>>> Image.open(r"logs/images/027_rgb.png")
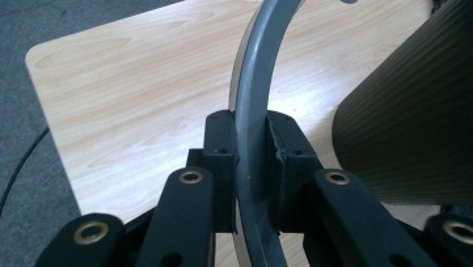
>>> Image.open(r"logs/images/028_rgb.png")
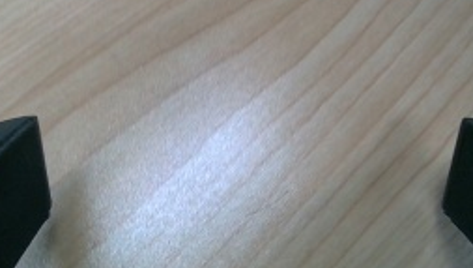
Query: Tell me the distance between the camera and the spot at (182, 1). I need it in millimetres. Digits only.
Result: 128
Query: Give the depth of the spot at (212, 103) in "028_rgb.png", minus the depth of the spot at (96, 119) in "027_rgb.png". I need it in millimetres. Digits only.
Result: -276
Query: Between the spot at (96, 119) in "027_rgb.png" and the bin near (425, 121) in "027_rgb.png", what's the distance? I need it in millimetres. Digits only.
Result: 391
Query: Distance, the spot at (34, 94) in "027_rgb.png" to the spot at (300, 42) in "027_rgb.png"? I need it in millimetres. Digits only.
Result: 991
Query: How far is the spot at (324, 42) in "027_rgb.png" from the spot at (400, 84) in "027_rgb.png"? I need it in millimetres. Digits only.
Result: 226
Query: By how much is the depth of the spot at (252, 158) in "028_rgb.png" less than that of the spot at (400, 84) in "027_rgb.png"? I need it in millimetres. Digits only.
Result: 191
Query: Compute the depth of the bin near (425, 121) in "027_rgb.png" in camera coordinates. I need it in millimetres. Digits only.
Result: 269
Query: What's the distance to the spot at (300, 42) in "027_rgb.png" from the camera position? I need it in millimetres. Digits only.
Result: 489
